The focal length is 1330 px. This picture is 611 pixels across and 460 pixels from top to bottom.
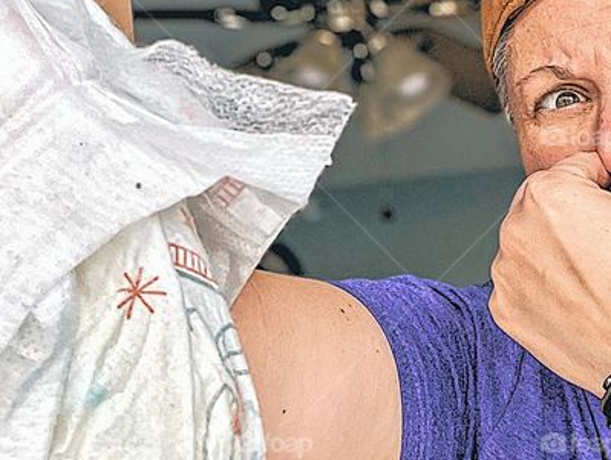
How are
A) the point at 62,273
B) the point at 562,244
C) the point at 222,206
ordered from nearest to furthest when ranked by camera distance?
the point at 62,273
the point at 222,206
the point at 562,244

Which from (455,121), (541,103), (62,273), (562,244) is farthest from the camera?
(455,121)

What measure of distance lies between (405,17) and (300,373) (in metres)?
2.53

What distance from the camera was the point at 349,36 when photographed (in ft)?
11.1

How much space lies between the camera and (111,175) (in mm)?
637

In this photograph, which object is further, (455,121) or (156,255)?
(455,121)

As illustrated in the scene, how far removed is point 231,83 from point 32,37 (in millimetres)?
175

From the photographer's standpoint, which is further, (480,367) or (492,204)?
(492,204)

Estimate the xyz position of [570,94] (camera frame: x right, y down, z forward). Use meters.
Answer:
(0.22, -0.11, 1.11)

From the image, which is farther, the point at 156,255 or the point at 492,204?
the point at 492,204

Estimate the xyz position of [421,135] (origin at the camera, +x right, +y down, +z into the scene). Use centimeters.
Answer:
(36, -29, 417)

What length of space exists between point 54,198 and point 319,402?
343mm

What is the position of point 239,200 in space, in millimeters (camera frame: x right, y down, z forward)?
(-38, -17, 757)

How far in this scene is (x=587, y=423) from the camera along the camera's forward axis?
1.06m

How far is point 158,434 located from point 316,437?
0.99 feet

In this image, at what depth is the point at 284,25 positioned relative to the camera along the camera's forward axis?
11.6ft

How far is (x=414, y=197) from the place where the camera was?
14.7 ft

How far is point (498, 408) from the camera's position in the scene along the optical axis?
3.46 feet

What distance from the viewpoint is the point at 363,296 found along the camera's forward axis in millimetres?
1025

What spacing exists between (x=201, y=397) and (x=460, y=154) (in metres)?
3.76

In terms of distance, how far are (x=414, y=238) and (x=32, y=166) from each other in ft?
12.5

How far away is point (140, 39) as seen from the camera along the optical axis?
357 centimetres

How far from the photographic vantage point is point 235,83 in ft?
2.59
